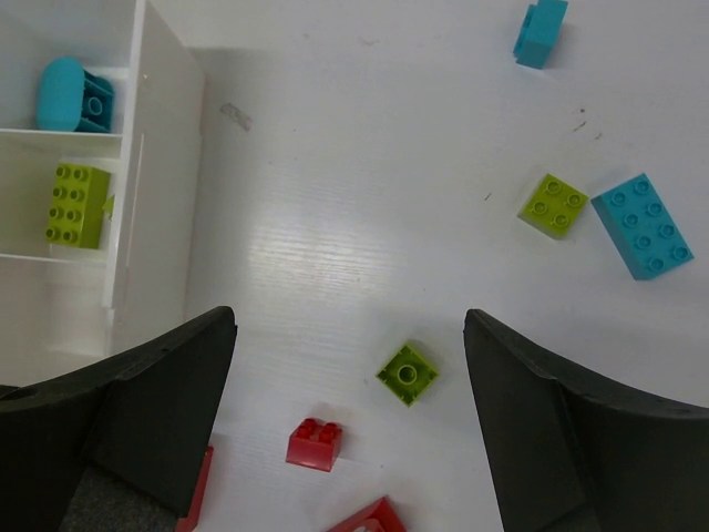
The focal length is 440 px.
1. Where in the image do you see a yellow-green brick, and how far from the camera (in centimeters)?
<554, 205>, 29 centimetres
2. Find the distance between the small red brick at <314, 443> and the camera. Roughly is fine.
~29 centimetres
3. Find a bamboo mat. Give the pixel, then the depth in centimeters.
bamboo mat not found
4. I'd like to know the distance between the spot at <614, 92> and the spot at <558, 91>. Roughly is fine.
~4 centimetres
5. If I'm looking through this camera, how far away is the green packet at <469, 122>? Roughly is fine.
no green packet in view
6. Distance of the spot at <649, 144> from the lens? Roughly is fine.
~30 centimetres
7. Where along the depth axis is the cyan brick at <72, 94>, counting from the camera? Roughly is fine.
~32 centimetres
